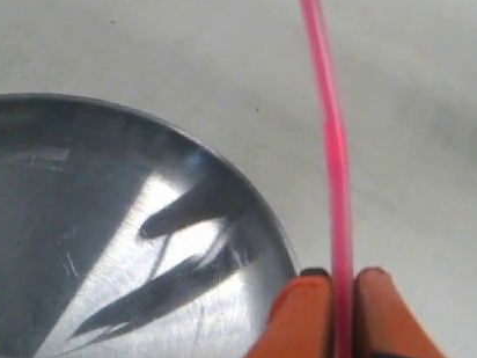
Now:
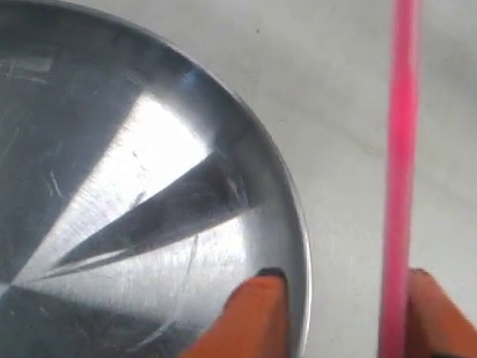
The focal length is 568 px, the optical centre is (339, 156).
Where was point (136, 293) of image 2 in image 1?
out of view
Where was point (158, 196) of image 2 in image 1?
[166, 271]
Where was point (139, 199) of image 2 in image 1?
[149, 275]
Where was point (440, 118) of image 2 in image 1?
[433, 181]
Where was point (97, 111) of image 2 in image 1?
[110, 194]
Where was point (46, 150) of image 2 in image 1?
[63, 232]
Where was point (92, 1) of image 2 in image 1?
[104, 93]
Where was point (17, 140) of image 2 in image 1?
[37, 225]
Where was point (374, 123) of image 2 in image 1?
[369, 189]
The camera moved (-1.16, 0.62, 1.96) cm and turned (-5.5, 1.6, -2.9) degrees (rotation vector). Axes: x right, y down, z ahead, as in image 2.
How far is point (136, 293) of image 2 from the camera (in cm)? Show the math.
Same point in image 1: out of view, so can't triangulate
Depth by eye ≈ 25.9 cm
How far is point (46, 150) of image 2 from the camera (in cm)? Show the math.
Same point in image 1: (63, 232)
Lens distortion: small
Corrected for the turn = (63, 232) rotated by (5.5, -1.6, 2.9) degrees = (43, 163)
Shift in y = 163 - 150 = 13 px
Pixels from centre = 163 - 156 = 7 px
Depth = (focal length × move down - pixels from centre × move ahead) / shift = (568 × 0.62 - 7 × 1.96) / 13 = (352.16 - 13.72) / 13 = 338.44 / 13 = 26.0 cm
